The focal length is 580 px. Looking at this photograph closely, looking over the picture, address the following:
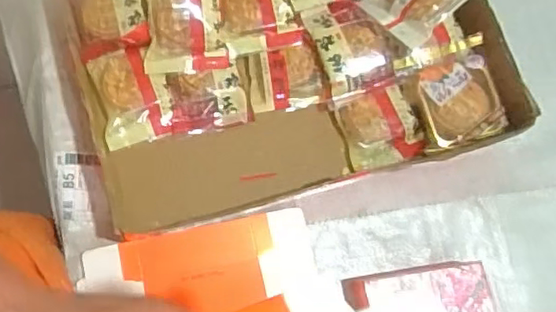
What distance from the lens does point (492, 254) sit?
2.292 ft

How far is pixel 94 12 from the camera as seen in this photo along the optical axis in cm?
65.3

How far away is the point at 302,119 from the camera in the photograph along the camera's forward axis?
2.334 ft

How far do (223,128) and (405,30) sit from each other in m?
0.245

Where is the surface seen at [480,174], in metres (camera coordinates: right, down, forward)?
(0.237, 0.021, 0.728)

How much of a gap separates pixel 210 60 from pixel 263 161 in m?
0.137

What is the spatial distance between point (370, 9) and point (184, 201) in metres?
0.326

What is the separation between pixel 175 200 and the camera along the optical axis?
2.211ft

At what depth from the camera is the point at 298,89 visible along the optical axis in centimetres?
71.1

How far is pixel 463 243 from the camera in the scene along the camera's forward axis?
69.3 cm

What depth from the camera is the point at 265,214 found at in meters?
0.676

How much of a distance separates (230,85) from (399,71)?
7.87 inches

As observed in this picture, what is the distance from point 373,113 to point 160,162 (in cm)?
26.1

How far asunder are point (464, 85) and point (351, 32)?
14.2 centimetres

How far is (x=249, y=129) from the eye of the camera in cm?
70.3

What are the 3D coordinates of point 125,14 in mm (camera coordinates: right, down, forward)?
(-182, -168, 663)

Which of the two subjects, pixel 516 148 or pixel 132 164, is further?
pixel 516 148

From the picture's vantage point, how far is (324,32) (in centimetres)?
69.5

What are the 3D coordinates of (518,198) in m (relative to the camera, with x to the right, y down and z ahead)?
(0.279, 0.049, 0.727)
